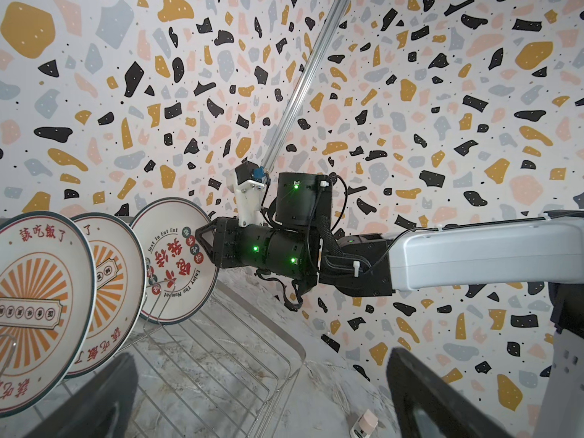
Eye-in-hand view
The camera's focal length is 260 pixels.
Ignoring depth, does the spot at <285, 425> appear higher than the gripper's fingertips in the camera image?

no

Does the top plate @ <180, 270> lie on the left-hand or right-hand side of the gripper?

left

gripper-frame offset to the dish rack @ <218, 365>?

left 7.0 cm; down 31.4 cm; forward 22.8 cm

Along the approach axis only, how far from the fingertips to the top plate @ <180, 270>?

30.1 cm

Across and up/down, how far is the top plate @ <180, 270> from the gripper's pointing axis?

left 13.5 cm; down 18.1 cm

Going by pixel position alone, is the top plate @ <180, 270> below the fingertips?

no

